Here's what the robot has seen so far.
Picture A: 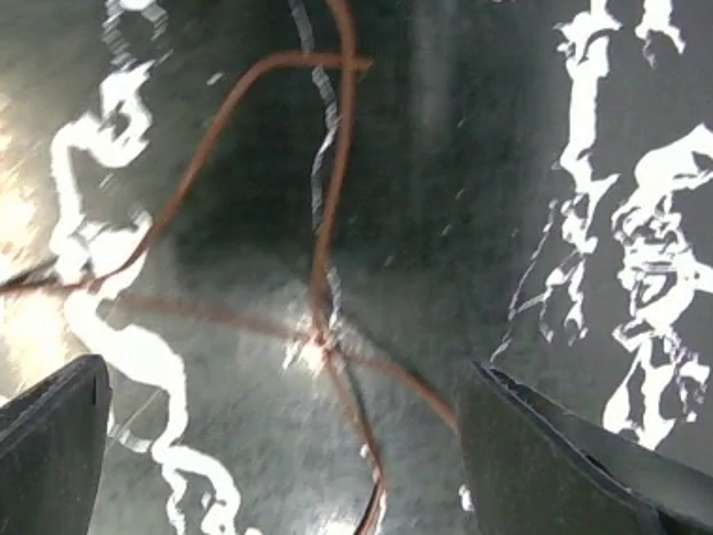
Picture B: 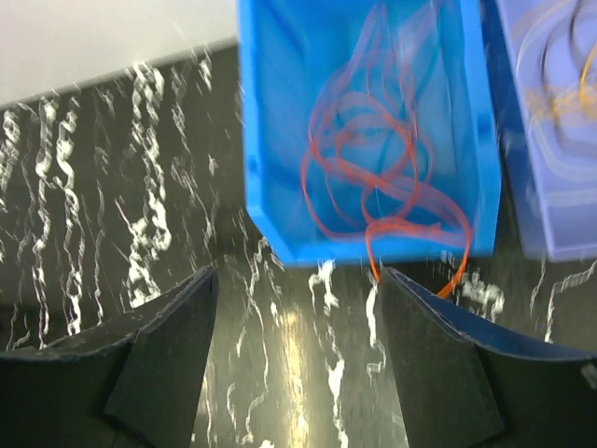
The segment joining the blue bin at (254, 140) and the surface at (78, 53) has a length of 29.5 centimeters.
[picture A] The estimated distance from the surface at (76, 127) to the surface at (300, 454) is 10.3 centimeters.
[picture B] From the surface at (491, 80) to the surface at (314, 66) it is 15.5 centimeters.
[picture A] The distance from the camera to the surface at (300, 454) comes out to 19.9 centimeters.
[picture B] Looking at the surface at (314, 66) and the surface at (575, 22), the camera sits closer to the surface at (575, 22).
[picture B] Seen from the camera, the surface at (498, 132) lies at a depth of 29.2 centimeters.
